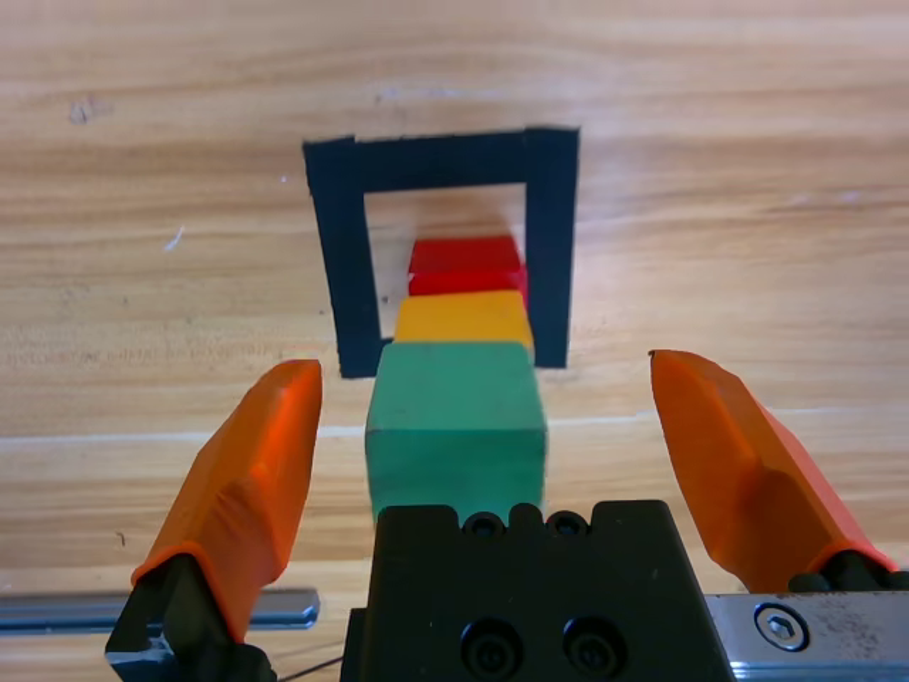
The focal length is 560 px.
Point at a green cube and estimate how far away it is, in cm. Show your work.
Location: (456, 425)
Edge pixels: (367, 432), (546, 432)
Size in pixels = 546 − 367 = 179 px
True size ≈ 3.9 cm
Distance = focal length × true size / size in pixels = 560 × 3.9 / 179 = 12.2 cm
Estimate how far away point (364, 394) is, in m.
0.259
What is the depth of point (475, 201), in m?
0.216
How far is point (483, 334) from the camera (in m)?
0.161
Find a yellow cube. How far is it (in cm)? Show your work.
Location: (487, 316)
Edge pixels: (400, 312), (527, 322)
Size in pixels = √((527 − 400)² + (322 − 312)²) = 127 px
True size ≈ 4.0 cm
Distance = focal length × true size / size in pixels = 560 × 4.0 / 127 = 17.6 cm
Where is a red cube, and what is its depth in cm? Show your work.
Location: (477, 263)
Edge pixels: (409, 269), (524, 269)
Size in pixels = 524 − 409 = 115 px
True size ≈ 3.9 cm
Distance = focal length × true size / size in pixels = 560 × 3.9 / 115 = 19.0 cm
